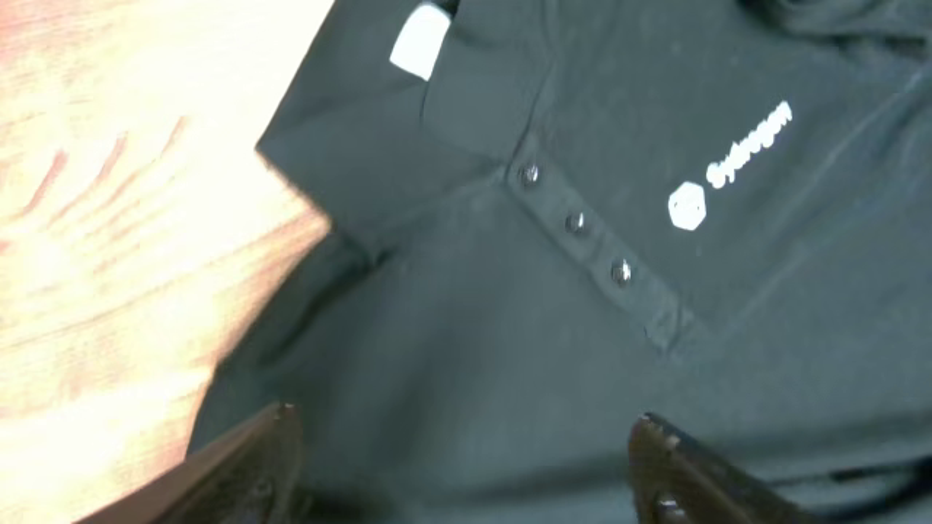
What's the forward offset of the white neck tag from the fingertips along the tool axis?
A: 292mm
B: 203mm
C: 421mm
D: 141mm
B: 203mm
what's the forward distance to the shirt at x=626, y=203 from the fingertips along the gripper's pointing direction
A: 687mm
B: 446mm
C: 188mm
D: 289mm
C: 188mm
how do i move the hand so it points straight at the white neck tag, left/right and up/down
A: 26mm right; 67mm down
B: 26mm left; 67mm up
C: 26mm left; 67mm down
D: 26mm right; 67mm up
B: 26mm left; 67mm up
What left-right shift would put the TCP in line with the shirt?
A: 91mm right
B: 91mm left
A: 91mm right
